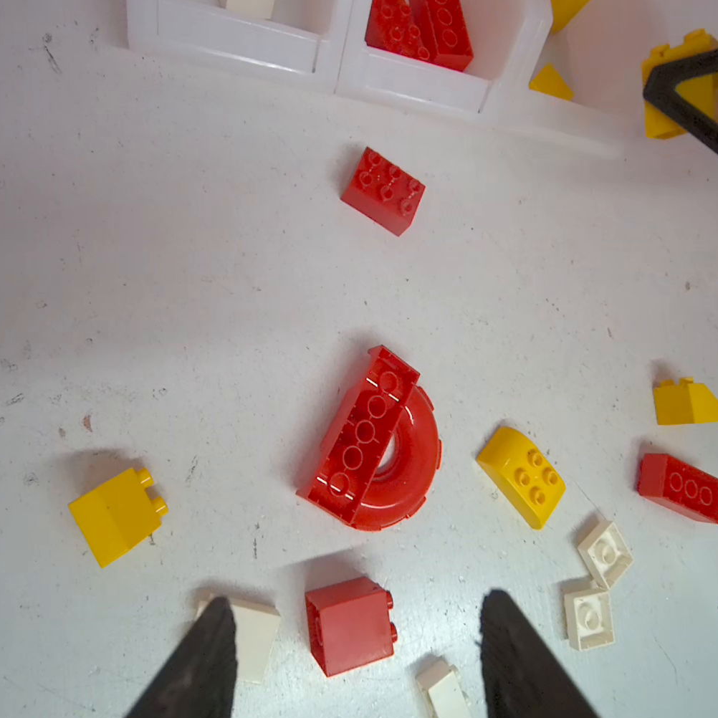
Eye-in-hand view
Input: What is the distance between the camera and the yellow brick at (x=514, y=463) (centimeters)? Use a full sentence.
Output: The distance between the lens and the yellow brick at (x=514, y=463) is 31.6 centimeters.
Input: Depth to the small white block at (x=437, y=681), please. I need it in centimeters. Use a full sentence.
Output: The distance between the lens and the small white block at (x=437, y=681) is 28.2 centimeters.
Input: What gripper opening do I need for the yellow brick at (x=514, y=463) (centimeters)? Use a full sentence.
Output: The width of the yellow brick at (x=514, y=463) is 3.5 centimeters.
